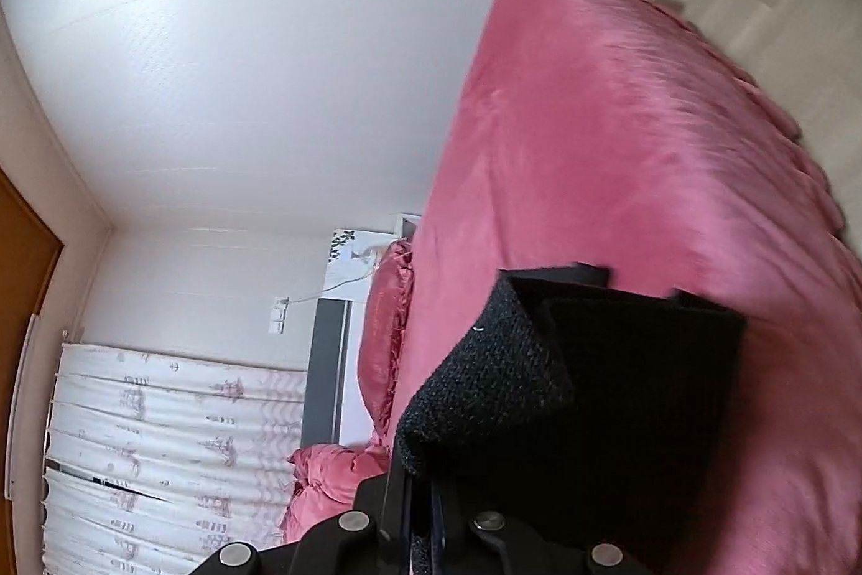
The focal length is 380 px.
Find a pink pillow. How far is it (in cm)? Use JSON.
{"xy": [390, 290], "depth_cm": 128.7}
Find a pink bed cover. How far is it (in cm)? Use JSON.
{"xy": [608, 139], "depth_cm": 27.8}
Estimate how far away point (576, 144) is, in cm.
32.7
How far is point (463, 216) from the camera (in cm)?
68.5
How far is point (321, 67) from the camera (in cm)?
128.2
